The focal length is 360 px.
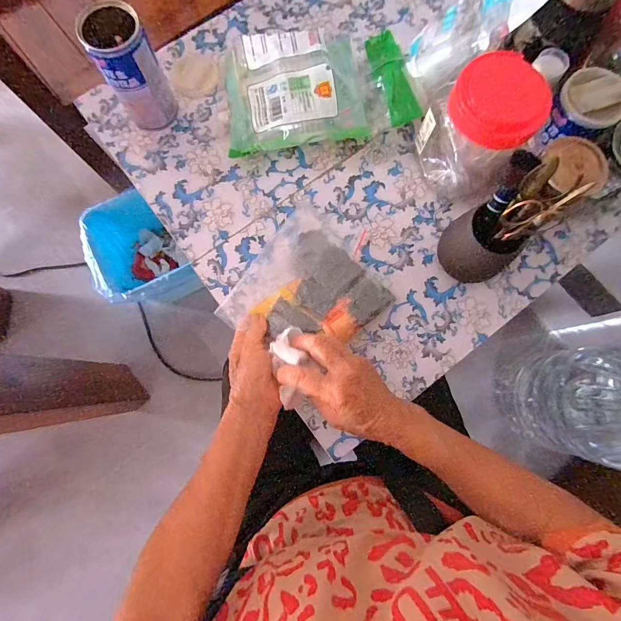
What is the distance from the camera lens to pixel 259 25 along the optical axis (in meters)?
0.527

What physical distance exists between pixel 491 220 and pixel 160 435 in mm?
1097

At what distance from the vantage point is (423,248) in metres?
0.460

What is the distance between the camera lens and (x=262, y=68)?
462 millimetres

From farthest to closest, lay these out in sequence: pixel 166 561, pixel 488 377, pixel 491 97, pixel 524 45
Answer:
pixel 488 377, pixel 524 45, pixel 491 97, pixel 166 561

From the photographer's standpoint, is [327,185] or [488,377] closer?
[327,185]

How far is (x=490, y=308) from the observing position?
0.449 metres

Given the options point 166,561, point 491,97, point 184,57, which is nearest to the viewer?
point 166,561

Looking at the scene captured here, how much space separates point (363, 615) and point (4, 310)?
114.8 centimetres

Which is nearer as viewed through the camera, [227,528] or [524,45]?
[227,528]

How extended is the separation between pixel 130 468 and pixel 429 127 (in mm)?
1182

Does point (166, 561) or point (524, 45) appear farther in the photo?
point (524, 45)

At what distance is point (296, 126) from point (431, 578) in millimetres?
473

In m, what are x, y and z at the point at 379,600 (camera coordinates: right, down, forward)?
(0.050, 0.207, 0.255)

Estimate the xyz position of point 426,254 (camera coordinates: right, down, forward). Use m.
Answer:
(0.148, -0.071, 0.460)

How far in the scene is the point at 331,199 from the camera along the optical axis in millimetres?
474

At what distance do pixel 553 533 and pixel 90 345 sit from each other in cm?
116.1

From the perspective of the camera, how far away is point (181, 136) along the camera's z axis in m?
0.490

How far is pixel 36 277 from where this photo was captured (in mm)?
1056

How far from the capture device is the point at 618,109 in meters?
0.364

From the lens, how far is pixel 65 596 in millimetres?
997

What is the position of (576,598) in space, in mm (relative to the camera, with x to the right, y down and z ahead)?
(170, 184, 229)

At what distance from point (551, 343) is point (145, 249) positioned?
3.669 feet
